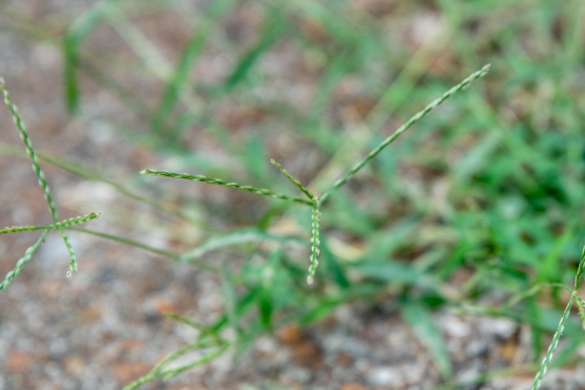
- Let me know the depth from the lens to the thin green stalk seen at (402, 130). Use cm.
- The distance from the camera to the thin green stalk seen at (402, 130) comes out to 26.3 cm.
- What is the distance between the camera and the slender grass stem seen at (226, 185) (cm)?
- The slender grass stem seen at (226, 185) sits 24.5 cm from the camera.
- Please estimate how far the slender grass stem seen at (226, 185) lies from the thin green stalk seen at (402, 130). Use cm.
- In the real scene, the slender grass stem seen at (226, 185) and the thin green stalk seen at (402, 130) are separated by 5.3 cm, point to point.
